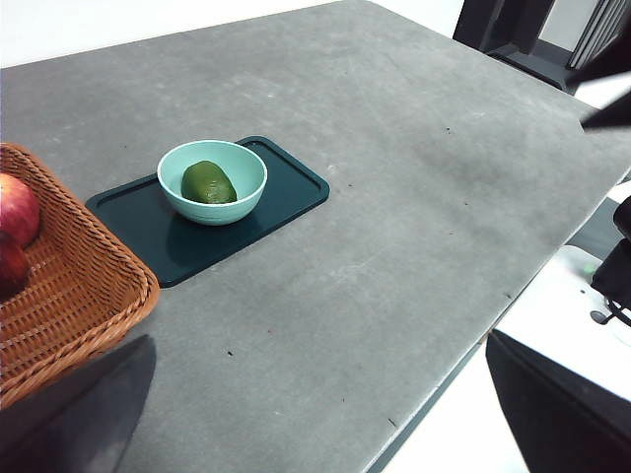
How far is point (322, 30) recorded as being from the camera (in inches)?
40.09

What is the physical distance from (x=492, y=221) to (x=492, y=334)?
0.539 meters

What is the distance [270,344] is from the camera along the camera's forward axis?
43.5 cm

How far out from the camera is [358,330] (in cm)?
46.1

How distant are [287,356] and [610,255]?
1.353ft

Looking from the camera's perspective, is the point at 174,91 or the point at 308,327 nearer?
the point at 308,327

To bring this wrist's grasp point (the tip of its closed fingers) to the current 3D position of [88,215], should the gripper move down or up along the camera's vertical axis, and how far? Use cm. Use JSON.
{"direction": "up", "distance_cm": 5.0}

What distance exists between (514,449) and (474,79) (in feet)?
2.529

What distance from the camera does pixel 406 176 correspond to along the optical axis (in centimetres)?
66.7

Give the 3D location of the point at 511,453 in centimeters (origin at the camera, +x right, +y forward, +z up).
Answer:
(16.5, 39.5, -19.1)

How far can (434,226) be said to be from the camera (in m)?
0.596

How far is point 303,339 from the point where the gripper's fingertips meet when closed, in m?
0.330

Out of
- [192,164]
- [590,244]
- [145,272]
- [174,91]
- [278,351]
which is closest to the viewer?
[145,272]

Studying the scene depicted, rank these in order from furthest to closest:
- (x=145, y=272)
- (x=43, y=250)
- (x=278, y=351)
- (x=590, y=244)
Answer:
(x=590, y=244) > (x=43, y=250) > (x=278, y=351) > (x=145, y=272)

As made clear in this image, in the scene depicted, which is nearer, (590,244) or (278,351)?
(278,351)

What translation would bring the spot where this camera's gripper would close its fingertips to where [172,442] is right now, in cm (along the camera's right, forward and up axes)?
(-12.2, 23.8, -13.6)

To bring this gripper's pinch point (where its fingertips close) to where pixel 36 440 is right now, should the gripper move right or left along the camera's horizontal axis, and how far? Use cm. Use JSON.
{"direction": "left", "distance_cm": 5.1}

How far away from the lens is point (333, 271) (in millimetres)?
513

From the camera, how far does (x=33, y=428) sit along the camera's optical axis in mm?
78

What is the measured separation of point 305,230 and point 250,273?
97mm

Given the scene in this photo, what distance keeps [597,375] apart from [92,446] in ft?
1.655

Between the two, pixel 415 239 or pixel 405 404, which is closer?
pixel 405 404

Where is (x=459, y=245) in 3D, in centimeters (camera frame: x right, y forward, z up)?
(17.6, 57.6, -1.2)

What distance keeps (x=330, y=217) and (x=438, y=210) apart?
15.6cm

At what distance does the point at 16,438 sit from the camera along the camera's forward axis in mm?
75

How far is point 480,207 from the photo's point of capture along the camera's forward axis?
640 mm

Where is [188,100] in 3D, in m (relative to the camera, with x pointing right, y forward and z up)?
(-0.218, 0.730, 0.223)
